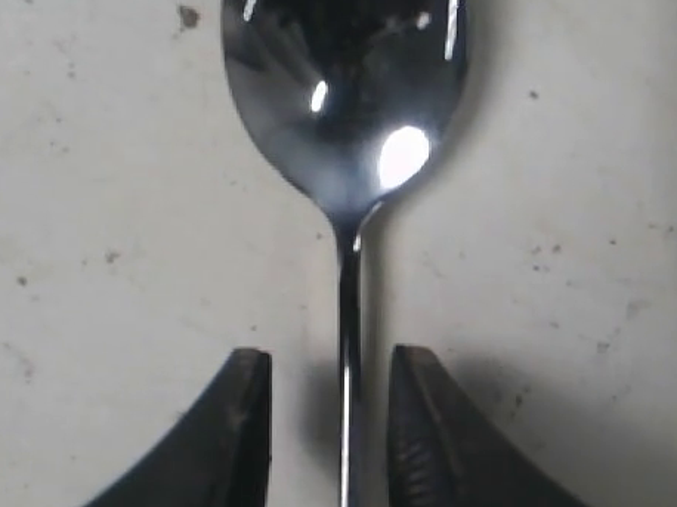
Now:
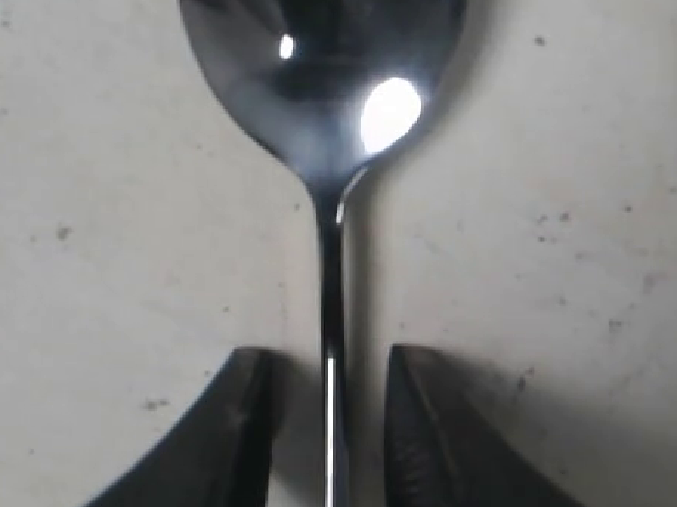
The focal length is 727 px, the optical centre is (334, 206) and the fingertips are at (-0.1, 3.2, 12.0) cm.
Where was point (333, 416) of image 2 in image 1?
[349, 426]
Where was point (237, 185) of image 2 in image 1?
[266, 217]
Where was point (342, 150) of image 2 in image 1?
[360, 187]
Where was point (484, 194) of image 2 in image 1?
[484, 227]
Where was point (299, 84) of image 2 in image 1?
[325, 132]
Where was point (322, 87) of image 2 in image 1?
[345, 134]
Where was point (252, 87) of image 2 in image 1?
[284, 134]
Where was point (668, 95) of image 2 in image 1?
[646, 143]
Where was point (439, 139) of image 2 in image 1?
[445, 179]
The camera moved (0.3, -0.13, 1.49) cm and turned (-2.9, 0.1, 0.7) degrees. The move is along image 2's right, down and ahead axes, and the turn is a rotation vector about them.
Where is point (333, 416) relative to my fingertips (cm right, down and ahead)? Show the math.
Same point in image 1: (349, 426)
Lens distortion: small
With the camera's turn undone = (349, 426) rotated by (2.9, -0.1, -0.7) degrees = (350, 386)
Parallax in y = 386 - 416 = -30 px
Pixels from centre = 386 - 206 = 180 px
Depth = (focal length * move down - pixels from centre * move ahead) / parallax = (727 * (-0.13) - 180 * 1.49) / (-30) = (-94.51 - 268.2) / (-30) = -362.71 / (-30) = 12.1 cm
Right of the camera = (x - centre x) * depth / focal length = (333 - 334) * 12.1 / 727 = 0.0 cm
Down from the camera = (y - centre y) * depth / focal length = (416 - 206) * 12.1 / 727 = 3.5 cm
From the fingertips = (right, down, depth) - fingertips = (0.0, 3.5, 12.1) - (-0.1, 3.2, 12.0) = (0.1, 0.3, 0.1) cm
Between the fingers? yes
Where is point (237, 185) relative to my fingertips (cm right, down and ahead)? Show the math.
Same point in image 1: (266, 217)
Lens distortion: small
With the camera's turn undone = (266, 217) rotated by (2.9, -0.1, -0.7) degrees = (265, 181)
Parallax in x = 265 - 237 = 28 px
Pixels from centre = 265 - 334 = -69 px
Depth = (focal length * move right - pixels from centre * move ahead) / parallax = (727 * 0.3 - (-69) * 1.49) / 28 = (218.1 - (-102.81)) / 28 = 320.91 / 28 = 11.5 cm
Right of the camera = (x - centre x) * depth / focal length = (237 - 334) * 11.5 / 727 = -1.5 cm
Down from the camera = (y - centre y) * depth / focal length = (185 - 206) * 11.5 / 727 = -0.3 cm
From the fingertips = (right, down, depth) - fingertips = (-1.5, -0.3, 11.5) - (-0.1, 3.2, 12.0) = (-1.4, -3.5, -0.5) cm
Between the fingers? no
